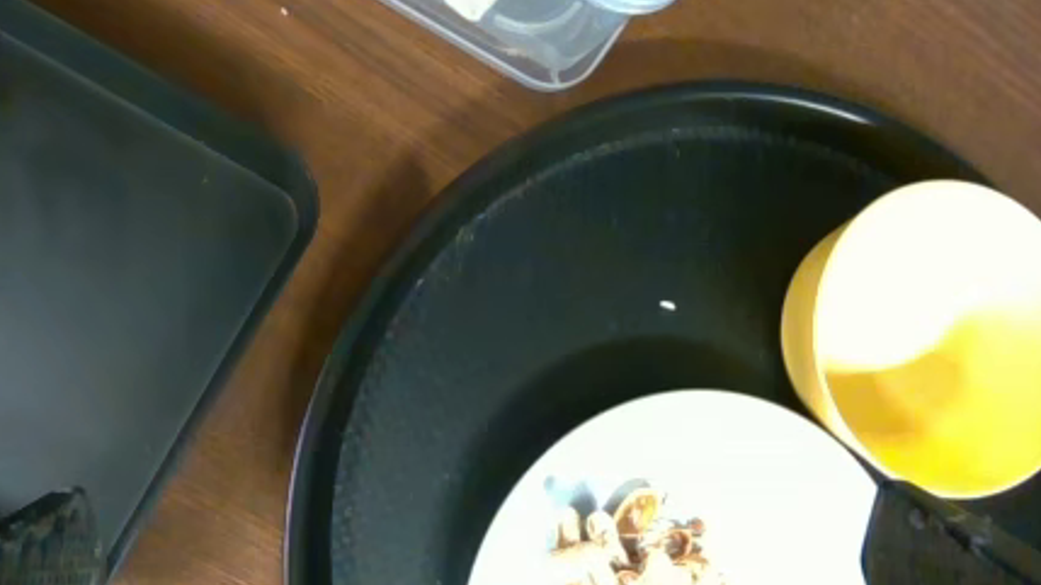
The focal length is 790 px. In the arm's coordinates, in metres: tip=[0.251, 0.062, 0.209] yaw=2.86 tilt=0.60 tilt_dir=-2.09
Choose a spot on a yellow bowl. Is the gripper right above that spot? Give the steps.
Yellow bowl: pixel (937, 316)
Where the gripper would land: (396, 404)
Gap right in the picture ≈ 0.235 m
Gap up in the picture ≈ 0.038 m
Picture right, in the arm's axes = (cos(yaw), sin(yaw)) = (cos(2.86), sin(2.86)) = (-0.961, 0.278)
Picture up, in the arm's axes = (-sin(yaw), cos(yaw)) = (-0.278, -0.961)
Move = gap right × picture right + gap up × picture up = 0.235 × (-0.961, 0.278) + 0.038 × (-0.278, -0.961) = (-0.236, 0.029) m
New position = tip + move = (0.251, 0.062) + (-0.236, 0.029) = (0.015, 0.091) m
Distance to move = √((-0.236)² + 0.029²) = 0.238 m
Lined up (within 0.02 m)? 0.238 ≥ 0.02, so no
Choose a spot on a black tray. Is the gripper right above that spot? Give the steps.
Black tray: pixel (663, 200)
Where the gripper would land: (396, 404)
Gap right in the picture ≈ 0.111 m
Gap up in the picture ≈ 0.085 m
Picture right, in the arm's axes = (cos(yaw), sin(yaw)) = (cos(2.86), sin(2.86)) = (-0.961, 0.278)
Picture up, in the arm's axes = (-sin(yaw), cos(yaw)) = (-0.278, -0.961)
Move = gap right × picture right + gap up × picture up = 0.111 × (-0.961, 0.278) + 0.085 × (-0.278, -0.961) = (-0.130, -0.051) m
New position = tip + move = (0.251, 0.062) + (-0.130, -0.051) = (0.121, 0.011) m
Distance to move = √((-0.130)² + (-0.051)²) = 0.140 m
Lined up (within 0.02 m)? 0.140 ≥ 0.02, so no
